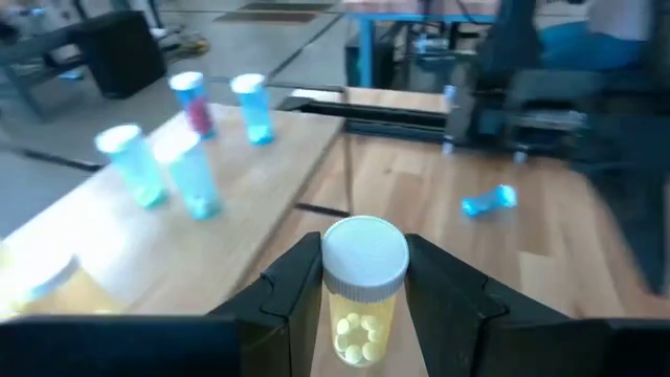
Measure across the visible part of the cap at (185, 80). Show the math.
Physical size ≈ 3.1 cm
Opposite edges: (168, 83), (203, 78)
Apparent size = √((203 − 168)² + (83 − 78)²) = 35 px
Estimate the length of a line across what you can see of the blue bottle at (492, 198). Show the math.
Physical size ≈ 6.9 cm
Opposite edges: (462, 207), (515, 193)
Apparent size = √((515 − 462)² + (207 − 193)²) = 55 px
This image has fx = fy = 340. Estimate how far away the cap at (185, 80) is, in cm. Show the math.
Distance = focal length × physical size / apparent size = 340 × 3.1 / 35 = 30.1 cm
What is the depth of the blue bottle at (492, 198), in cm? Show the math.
Distance = focal length × physical size / apparent size = 340 × 6.9 / 55 = 42.7 cm
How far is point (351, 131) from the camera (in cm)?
60.7
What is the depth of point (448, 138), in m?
0.532
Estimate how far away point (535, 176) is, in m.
0.481
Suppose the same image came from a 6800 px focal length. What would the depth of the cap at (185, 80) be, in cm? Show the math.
Distance = focal length × physical size / apparent size = 6800 × 3.1 / 35 = 602.3 cm
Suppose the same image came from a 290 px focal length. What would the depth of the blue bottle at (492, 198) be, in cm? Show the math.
Distance = focal length × physical size / apparent size = 290 × 6.9 / 55 = 36.4 cm
